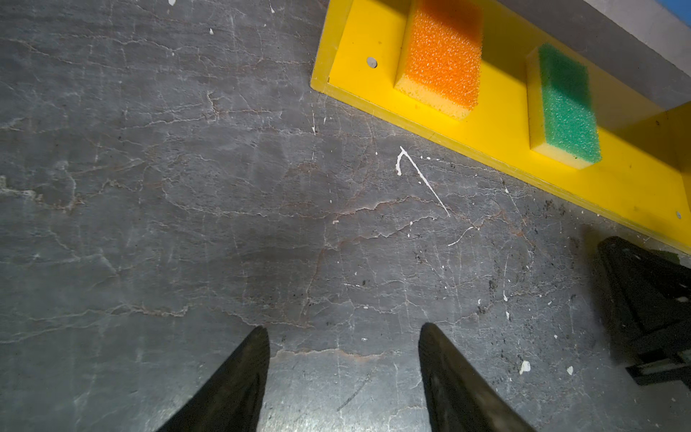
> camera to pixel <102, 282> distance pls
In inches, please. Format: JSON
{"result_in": 5.1}
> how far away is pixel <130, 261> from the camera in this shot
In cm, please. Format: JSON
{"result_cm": 13.4}
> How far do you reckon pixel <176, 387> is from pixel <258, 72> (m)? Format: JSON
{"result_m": 0.195}
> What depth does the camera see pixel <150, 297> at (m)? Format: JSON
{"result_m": 0.133}
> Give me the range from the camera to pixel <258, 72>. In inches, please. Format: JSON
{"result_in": 7.2}
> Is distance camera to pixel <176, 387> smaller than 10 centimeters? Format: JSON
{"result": false}
